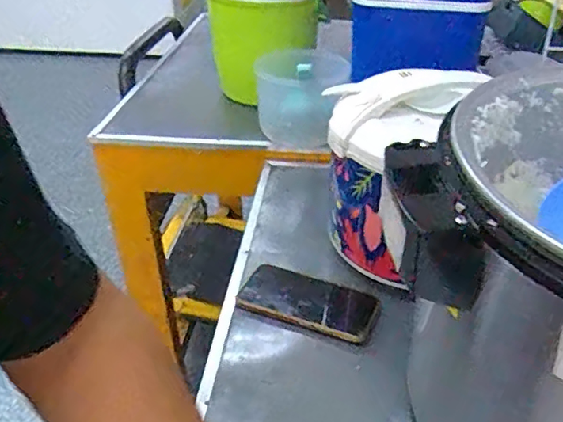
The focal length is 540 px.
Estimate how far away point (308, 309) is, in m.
0.672
